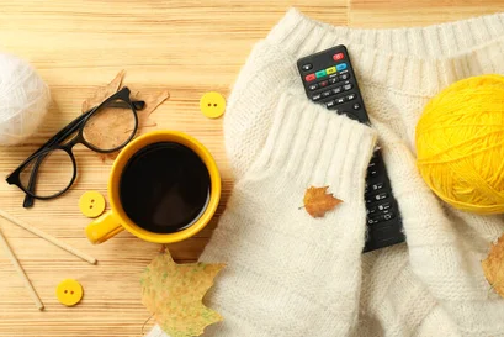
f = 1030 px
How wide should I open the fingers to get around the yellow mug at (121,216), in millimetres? 101
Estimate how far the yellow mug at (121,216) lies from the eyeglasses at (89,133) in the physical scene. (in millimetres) 129
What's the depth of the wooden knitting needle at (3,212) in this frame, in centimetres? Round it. 103
